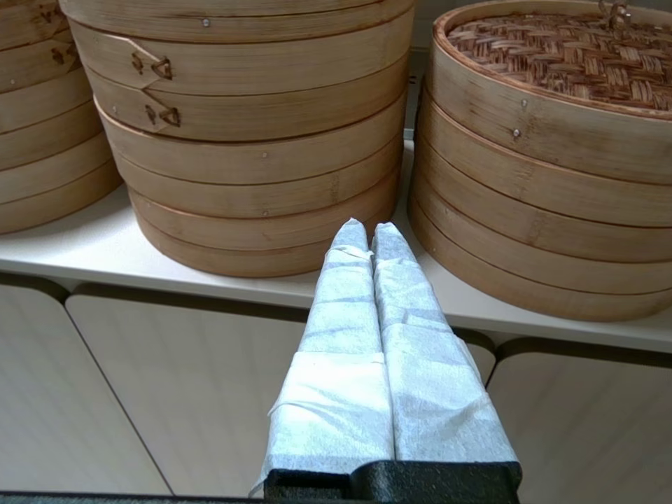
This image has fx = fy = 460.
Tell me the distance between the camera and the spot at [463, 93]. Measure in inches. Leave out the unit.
12.7
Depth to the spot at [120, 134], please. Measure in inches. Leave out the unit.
13.5
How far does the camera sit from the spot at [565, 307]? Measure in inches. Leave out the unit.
14.3
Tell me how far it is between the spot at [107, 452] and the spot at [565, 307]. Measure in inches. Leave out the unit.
28.1
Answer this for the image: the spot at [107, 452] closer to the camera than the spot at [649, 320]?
no
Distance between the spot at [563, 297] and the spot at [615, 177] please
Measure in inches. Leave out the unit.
4.2
